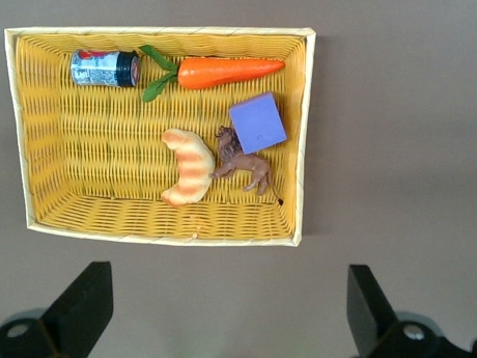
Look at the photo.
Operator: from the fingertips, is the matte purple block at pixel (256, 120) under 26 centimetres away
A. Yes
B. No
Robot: B
